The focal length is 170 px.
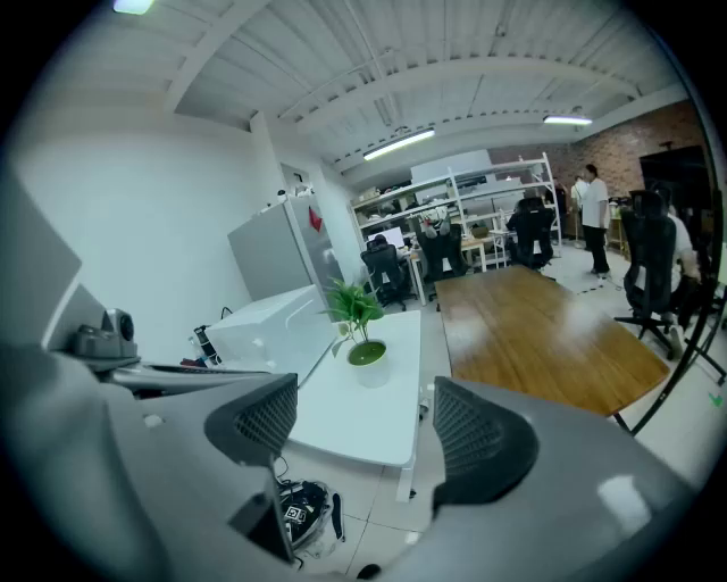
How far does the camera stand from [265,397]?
0.196 ft

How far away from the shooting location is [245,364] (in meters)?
0.504

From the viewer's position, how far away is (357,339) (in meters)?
0.663

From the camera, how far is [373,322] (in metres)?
0.759

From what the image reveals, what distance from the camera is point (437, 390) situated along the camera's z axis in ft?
0.264

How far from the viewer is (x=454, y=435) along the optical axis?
0.064m

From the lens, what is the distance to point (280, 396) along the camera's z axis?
70mm
